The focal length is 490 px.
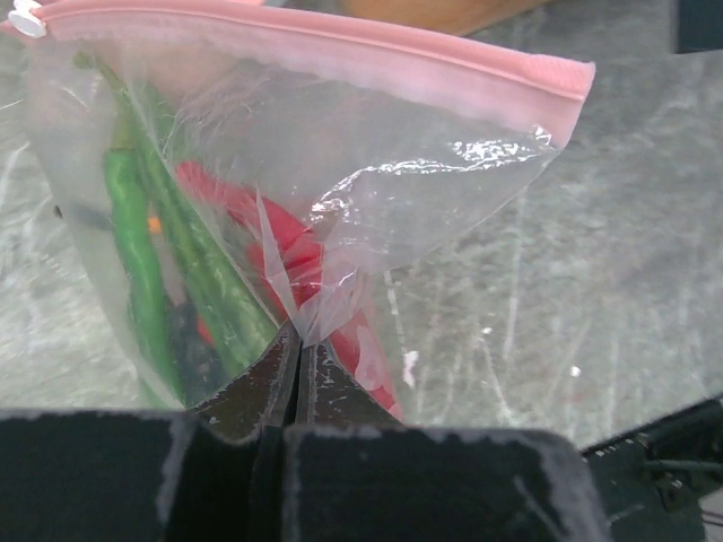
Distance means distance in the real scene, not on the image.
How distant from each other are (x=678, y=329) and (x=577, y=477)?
60.0 centimetres

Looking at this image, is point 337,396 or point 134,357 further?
point 134,357

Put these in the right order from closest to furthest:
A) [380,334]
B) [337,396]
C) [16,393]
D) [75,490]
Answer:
[75,490] < [337,396] < [16,393] < [380,334]

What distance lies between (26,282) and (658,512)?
0.601 meters

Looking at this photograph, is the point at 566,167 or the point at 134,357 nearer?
the point at 134,357

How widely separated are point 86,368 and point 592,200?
487 mm

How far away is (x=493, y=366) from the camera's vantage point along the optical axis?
1.480 ft

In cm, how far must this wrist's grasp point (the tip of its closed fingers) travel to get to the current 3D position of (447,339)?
30.6

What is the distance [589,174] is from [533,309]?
15.8 centimetres

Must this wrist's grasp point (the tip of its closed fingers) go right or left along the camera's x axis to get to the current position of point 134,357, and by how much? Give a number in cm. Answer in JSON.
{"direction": "left", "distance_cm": 14.5}

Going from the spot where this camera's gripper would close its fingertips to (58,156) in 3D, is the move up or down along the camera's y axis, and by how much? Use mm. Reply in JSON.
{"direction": "up", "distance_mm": 98}

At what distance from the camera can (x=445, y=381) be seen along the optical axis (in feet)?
1.420

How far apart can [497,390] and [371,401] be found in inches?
15.49

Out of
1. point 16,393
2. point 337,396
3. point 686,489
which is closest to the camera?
point 337,396

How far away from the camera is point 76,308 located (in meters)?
0.332

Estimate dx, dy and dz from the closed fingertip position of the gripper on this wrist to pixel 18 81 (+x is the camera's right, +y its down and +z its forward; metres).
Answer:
(-0.229, -0.154, 0.183)

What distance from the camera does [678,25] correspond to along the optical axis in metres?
0.261

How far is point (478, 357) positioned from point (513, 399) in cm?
5.3

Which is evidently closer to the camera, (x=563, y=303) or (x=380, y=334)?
(x=380, y=334)

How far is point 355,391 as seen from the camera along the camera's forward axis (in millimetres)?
90

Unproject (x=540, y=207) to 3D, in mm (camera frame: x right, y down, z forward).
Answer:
(173, -62, 488)

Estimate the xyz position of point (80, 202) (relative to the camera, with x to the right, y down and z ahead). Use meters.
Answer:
(-0.197, -0.048, 0.327)

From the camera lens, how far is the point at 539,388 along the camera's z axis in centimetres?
46.7

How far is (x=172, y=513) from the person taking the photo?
3.2 cm

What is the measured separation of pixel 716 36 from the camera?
0.249 metres

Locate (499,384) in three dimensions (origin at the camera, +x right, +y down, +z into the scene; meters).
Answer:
(0.125, 0.103, 0.452)

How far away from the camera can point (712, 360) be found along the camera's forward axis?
0.552m
